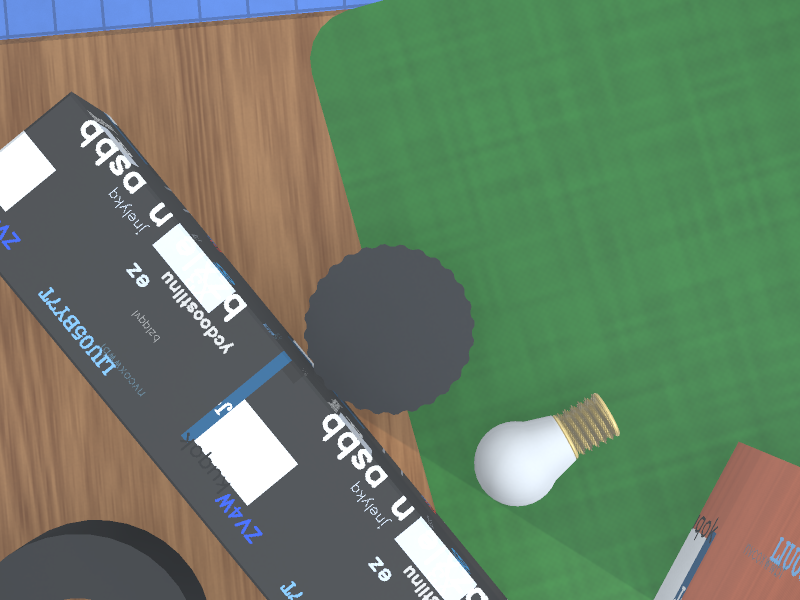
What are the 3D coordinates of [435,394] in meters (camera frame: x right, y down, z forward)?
(0.010, 0.026, 0.296)

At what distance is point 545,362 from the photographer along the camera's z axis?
12.41 inches

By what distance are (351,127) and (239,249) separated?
0.157 feet

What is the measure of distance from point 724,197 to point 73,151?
18.0cm

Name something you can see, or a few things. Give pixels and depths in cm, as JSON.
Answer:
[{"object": "cap", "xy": [389, 329], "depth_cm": 29.6}]

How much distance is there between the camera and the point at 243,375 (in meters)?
0.28

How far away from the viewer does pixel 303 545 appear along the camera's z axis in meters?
0.28

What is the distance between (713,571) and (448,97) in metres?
0.15

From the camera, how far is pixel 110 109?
1.035 feet

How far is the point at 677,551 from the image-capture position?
31.5 cm

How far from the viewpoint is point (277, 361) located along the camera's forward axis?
277 mm

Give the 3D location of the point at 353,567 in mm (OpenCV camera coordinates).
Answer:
(-12, 68, 277)

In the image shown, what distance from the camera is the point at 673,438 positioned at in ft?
1.03

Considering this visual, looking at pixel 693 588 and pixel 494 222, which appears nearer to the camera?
pixel 693 588

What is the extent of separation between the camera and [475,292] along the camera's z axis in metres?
0.32

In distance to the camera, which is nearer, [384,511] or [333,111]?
[384,511]

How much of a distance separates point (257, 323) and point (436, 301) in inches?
1.98
